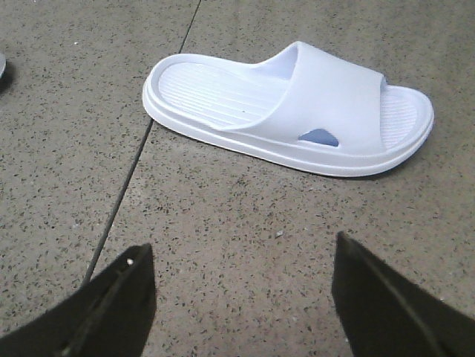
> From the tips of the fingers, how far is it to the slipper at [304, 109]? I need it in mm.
180
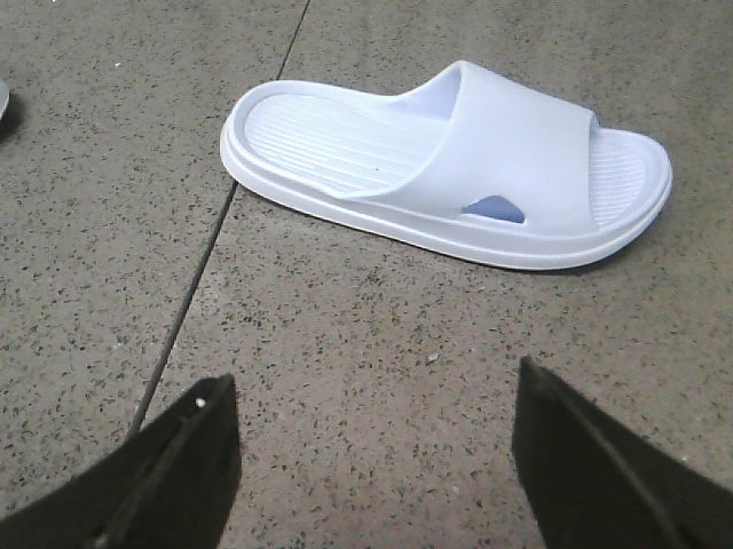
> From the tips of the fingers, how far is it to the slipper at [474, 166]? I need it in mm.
180
